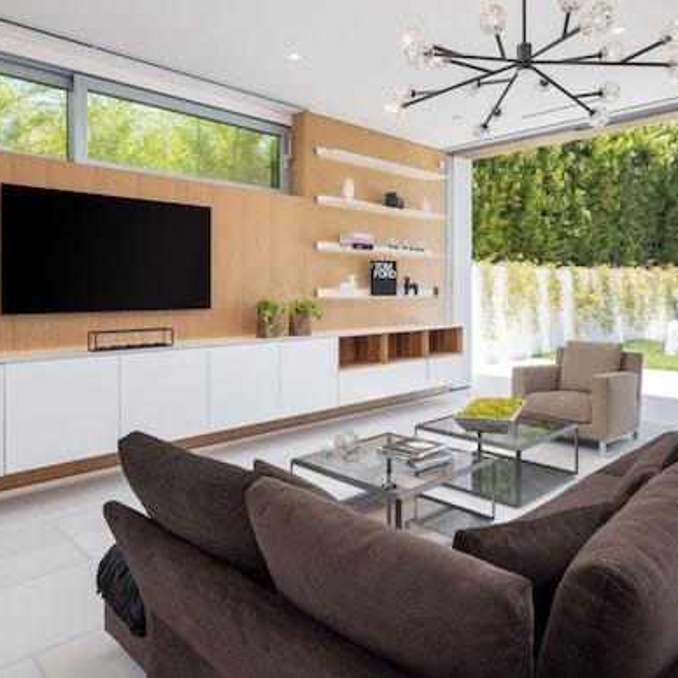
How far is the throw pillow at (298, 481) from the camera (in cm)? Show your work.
Opposite edges: (252, 465), (336, 499)
Actual size ≈ 24.4 cm
Size in the image = sqrt((336 - 252)^2 + (499 - 465)^2) = 91 px
Focal length ≈ 580 px
Depth = focal length * actual size / size in the image = 580 * 24.4 / 91 = 155.5 cm
